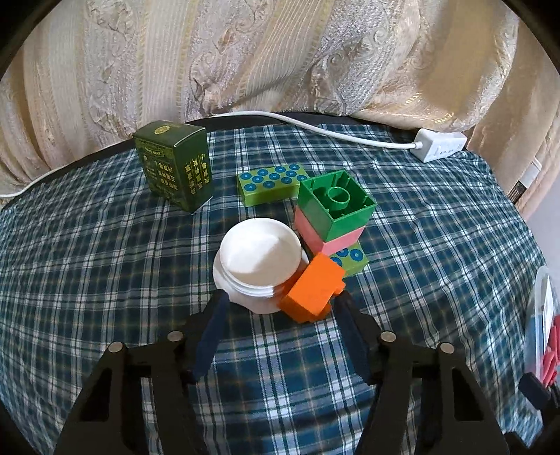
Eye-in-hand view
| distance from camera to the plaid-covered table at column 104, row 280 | 127 mm. |
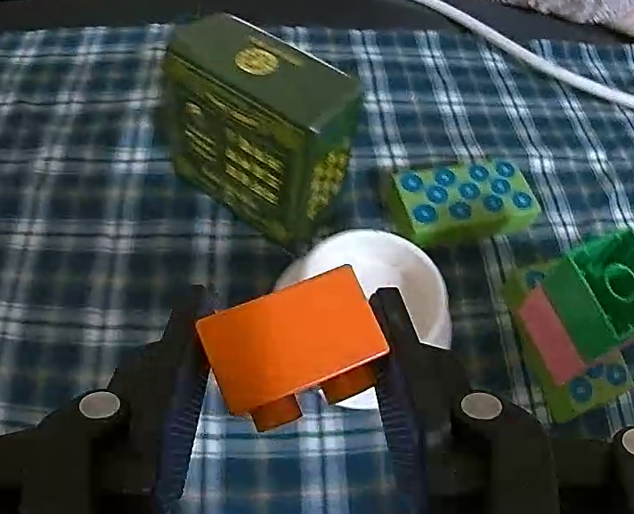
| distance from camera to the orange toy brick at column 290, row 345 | 100 mm. |
